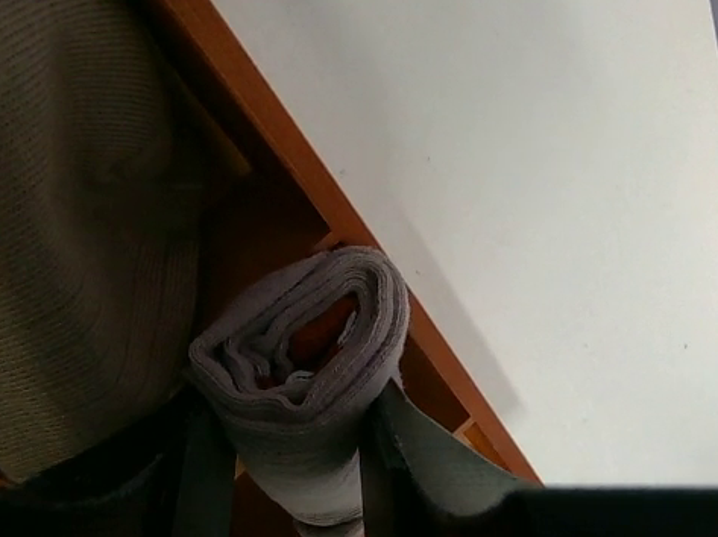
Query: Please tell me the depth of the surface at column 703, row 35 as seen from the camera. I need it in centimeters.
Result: 23 cm
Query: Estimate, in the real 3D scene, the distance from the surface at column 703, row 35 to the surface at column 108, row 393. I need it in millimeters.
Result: 238 mm
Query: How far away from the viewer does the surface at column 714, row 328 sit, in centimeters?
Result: 34 cm
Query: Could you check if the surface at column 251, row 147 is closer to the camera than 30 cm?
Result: yes
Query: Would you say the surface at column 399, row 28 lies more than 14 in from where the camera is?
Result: no
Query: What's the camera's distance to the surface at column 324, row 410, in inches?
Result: 4 in
